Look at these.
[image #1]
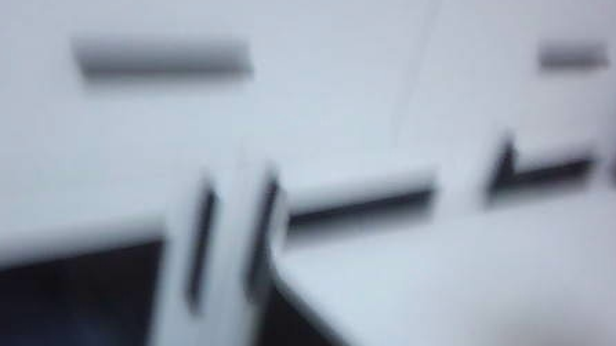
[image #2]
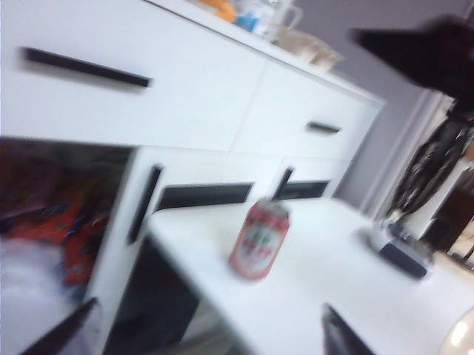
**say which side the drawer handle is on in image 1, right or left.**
left

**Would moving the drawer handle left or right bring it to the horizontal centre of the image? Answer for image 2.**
right

